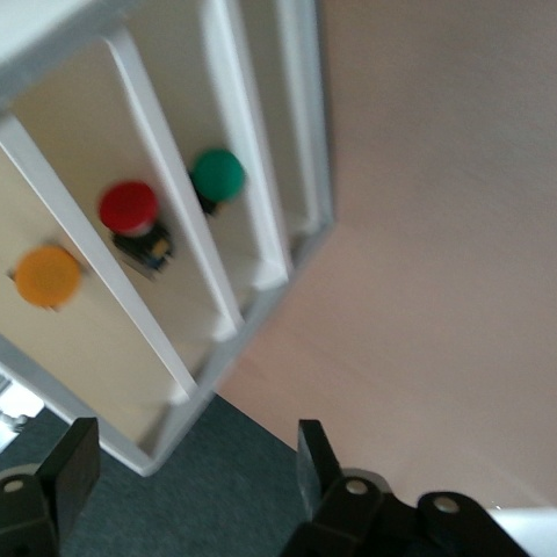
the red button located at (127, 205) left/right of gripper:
left
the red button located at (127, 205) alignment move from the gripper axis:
5.4 centimeters left; 10.1 centimeters up
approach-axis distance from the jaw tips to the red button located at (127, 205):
13.7 centimeters
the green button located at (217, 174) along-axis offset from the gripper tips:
17.2 centimeters
